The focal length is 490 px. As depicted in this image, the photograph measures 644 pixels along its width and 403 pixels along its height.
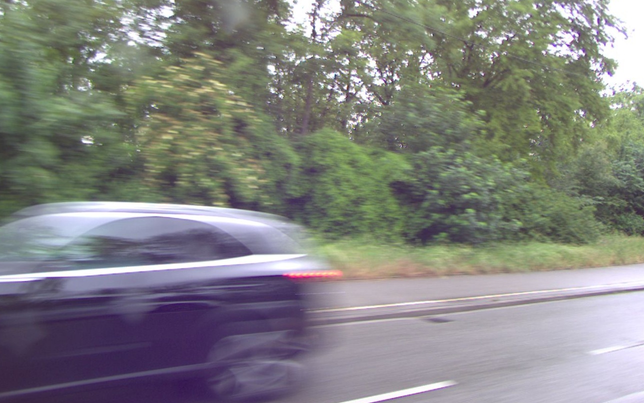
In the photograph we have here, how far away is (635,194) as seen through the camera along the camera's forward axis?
33451 mm

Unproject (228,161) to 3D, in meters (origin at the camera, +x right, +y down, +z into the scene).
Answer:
(-2.61, -1.05, 13.61)

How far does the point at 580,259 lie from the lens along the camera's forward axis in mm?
20317

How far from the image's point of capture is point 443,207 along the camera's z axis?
16989mm

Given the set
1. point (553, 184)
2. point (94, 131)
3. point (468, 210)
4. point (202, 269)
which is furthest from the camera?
point (553, 184)

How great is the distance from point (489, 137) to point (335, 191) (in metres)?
8.79

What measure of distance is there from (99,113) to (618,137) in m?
37.5

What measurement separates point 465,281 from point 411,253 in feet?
5.60

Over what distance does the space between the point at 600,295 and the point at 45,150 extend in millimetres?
13450

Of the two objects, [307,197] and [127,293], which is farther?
[307,197]

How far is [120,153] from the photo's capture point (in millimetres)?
12744

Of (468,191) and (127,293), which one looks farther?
(468,191)

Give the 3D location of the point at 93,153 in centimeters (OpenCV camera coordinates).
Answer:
(-616, -125, 1286)

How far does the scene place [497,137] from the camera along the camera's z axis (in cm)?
2470

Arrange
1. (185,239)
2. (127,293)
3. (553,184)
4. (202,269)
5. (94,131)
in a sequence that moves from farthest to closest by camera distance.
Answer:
1. (553,184)
2. (94,131)
3. (185,239)
4. (202,269)
5. (127,293)

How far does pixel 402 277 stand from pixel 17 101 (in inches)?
395

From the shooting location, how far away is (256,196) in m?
14.1

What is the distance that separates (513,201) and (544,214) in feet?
4.29

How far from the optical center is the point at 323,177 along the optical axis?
57.8 feet

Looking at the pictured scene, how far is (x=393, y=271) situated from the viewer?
43.7 feet

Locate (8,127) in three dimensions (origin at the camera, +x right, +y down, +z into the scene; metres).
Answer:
(-6.94, -1.57, 10.41)

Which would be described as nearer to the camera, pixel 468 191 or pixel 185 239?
pixel 185 239

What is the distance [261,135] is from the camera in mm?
15723
